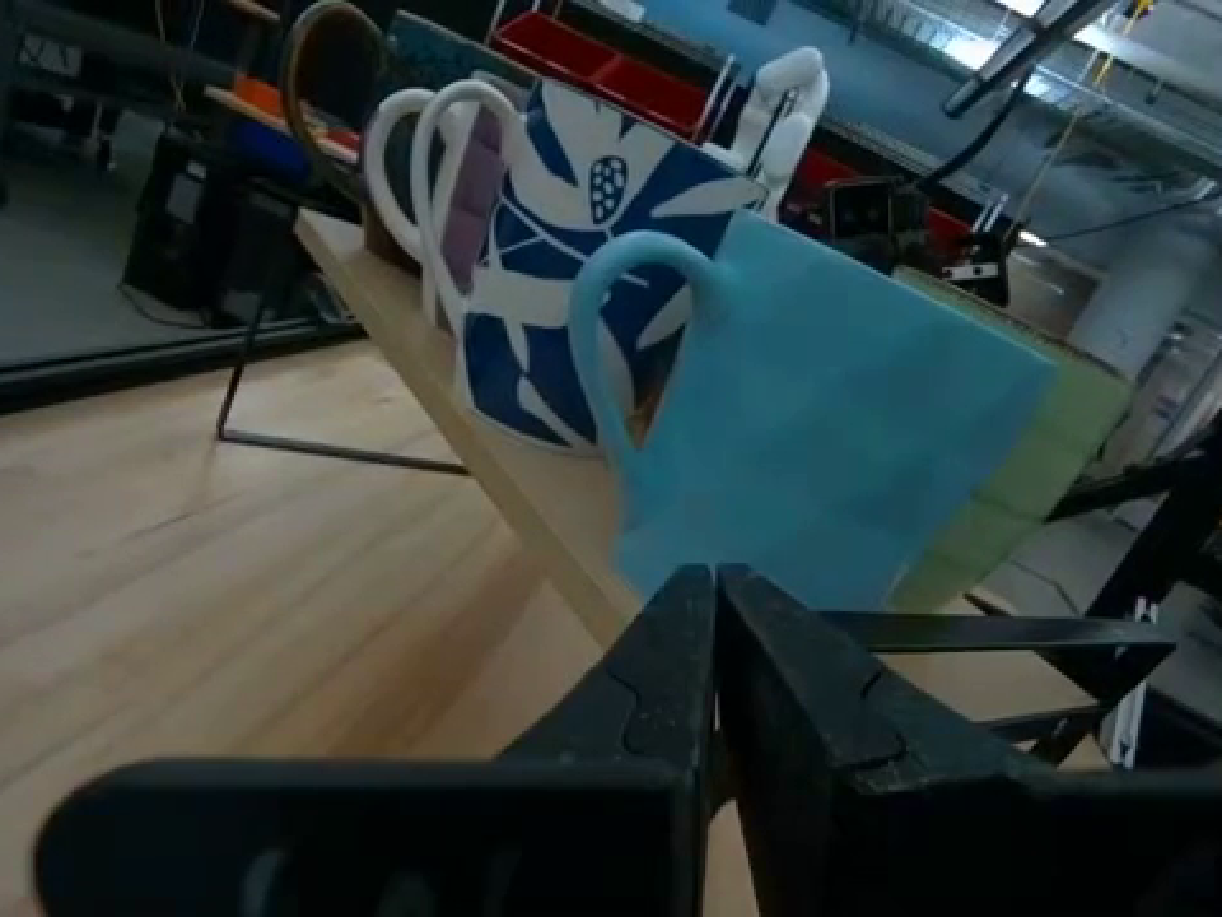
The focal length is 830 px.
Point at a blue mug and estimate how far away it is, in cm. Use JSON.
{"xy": [851, 403], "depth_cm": 18.1}
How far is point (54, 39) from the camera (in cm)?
293.9
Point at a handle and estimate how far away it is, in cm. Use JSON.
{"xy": [635, 250], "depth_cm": 18.5}
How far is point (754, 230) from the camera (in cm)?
18.8
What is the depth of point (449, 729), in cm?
35.4
